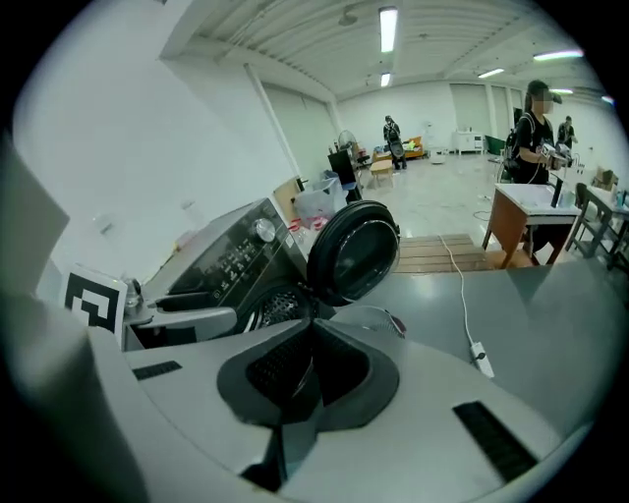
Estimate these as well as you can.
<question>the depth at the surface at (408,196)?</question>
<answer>Roughly 2379 millimetres</answer>
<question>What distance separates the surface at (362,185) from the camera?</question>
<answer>Roughly 3743 millimetres</answer>
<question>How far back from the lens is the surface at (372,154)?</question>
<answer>Roughly 4563 millimetres</answer>
